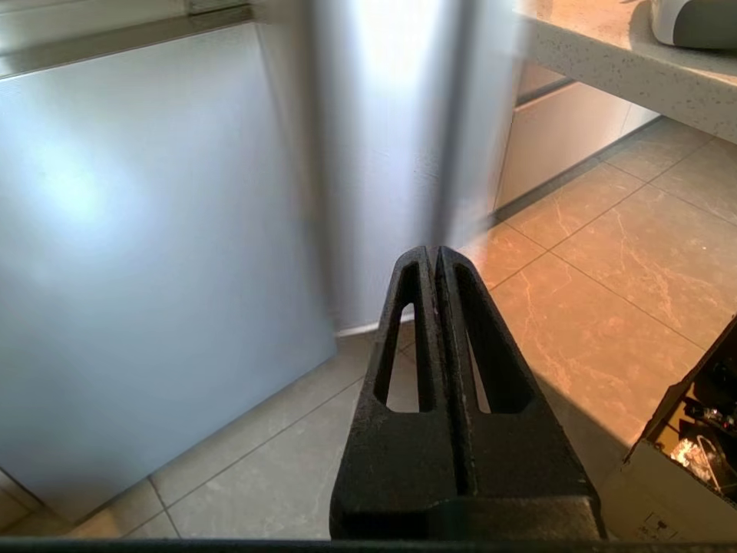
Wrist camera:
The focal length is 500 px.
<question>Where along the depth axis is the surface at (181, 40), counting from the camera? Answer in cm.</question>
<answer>59.3</answer>
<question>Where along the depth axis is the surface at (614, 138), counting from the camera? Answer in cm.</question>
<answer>174.0</answer>
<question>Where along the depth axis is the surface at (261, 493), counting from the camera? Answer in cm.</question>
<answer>99.9</answer>
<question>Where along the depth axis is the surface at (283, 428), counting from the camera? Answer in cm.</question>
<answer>109.0</answer>
